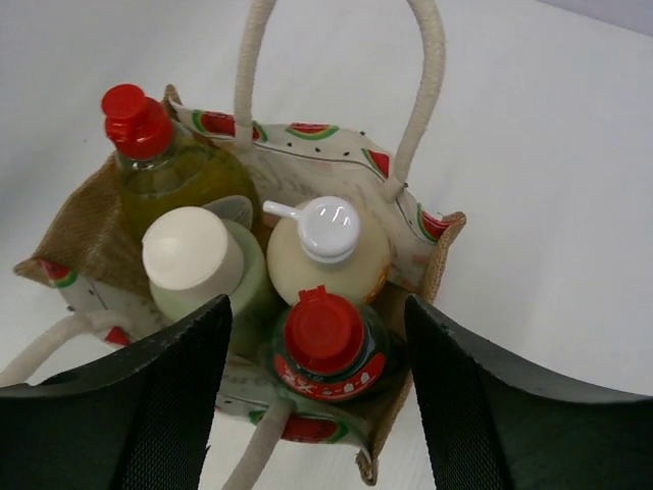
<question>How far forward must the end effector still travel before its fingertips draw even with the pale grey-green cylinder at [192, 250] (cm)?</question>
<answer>Approx. 5.0 centimetres.</answer>
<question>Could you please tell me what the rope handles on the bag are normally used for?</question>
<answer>They are normally used for holding and carrying the bag.</answer>
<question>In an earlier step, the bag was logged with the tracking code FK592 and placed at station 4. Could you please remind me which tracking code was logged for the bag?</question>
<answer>The tracking code logged for the bag was FK592.</answer>
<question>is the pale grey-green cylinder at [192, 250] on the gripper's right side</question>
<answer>No.</answer>
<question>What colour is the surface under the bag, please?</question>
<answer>White</answer>
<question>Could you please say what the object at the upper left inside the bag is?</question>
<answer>It is a clear bottle holding a yellowish liquid.</answer>
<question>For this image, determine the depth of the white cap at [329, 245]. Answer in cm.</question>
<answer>Approx. 19.0 centimetres.</answer>
